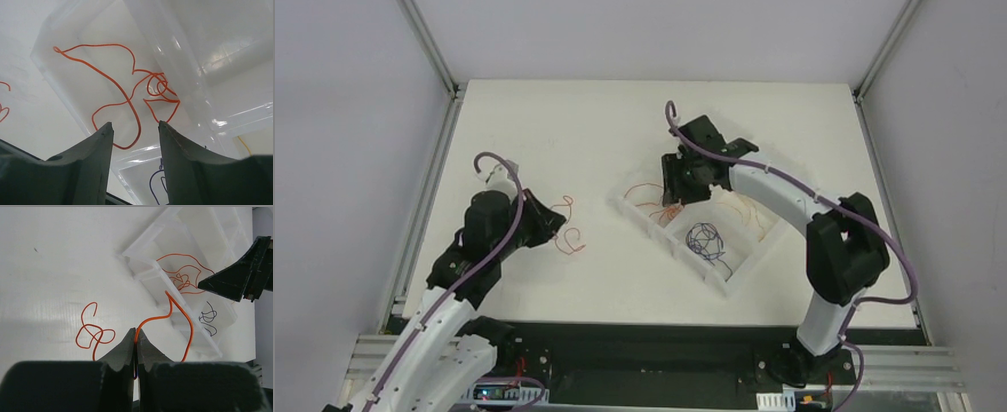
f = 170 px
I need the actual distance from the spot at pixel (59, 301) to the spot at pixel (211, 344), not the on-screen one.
about 32.1 centimeters
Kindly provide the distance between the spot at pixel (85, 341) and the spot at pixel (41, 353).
about 6.7 centimeters
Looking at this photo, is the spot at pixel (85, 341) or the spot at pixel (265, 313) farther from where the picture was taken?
the spot at pixel (265, 313)
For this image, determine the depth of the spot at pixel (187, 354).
about 44.3 centimeters
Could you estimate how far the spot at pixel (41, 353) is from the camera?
about 24.7 centimeters
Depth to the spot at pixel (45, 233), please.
about 25.3 centimeters
